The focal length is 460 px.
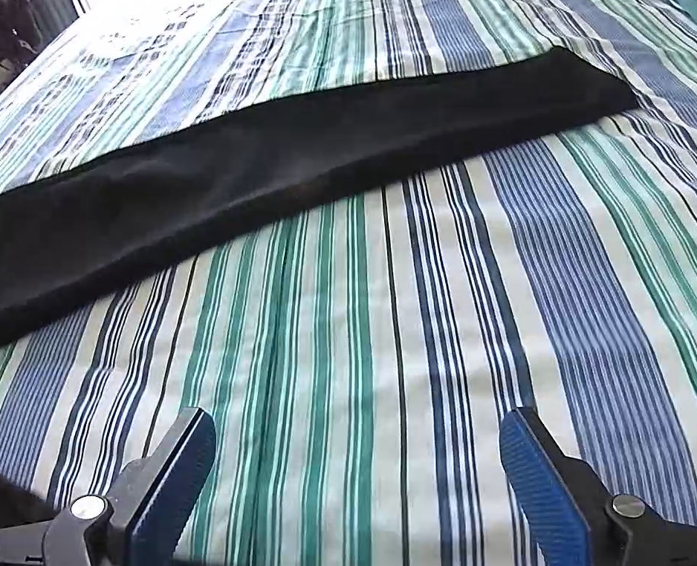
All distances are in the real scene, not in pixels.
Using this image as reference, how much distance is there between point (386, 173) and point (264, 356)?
0.159 metres

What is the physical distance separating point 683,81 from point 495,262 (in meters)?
0.356

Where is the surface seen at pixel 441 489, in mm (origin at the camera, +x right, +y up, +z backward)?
(38, -85, -172)

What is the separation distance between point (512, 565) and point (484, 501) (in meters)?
0.030

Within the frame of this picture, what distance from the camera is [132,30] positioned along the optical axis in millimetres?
786

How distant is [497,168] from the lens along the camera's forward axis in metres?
0.306

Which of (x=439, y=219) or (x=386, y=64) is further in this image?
(x=386, y=64)

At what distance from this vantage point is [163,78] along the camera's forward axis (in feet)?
1.760

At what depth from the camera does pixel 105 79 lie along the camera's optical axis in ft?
1.976

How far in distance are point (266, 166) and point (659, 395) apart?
0.997ft

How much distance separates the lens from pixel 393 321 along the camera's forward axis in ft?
0.771

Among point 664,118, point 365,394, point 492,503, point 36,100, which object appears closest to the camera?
point 492,503

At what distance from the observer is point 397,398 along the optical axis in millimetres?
206

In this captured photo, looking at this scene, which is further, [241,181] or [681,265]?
[241,181]

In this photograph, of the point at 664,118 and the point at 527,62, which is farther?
the point at 527,62

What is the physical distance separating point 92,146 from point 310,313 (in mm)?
370

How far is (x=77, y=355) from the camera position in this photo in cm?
25.4

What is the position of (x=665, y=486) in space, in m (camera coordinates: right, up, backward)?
(0.136, -0.087, -0.146)

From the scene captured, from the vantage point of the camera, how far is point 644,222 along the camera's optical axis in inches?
9.71

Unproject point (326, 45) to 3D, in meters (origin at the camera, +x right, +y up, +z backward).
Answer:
(-0.027, 0.292, -0.508)

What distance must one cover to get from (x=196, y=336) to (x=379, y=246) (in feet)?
0.391

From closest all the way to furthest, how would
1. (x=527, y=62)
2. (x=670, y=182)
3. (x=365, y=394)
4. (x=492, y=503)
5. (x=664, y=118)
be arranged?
1. (x=492, y=503)
2. (x=365, y=394)
3. (x=670, y=182)
4. (x=664, y=118)
5. (x=527, y=62)

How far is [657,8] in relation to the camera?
0.467 meters
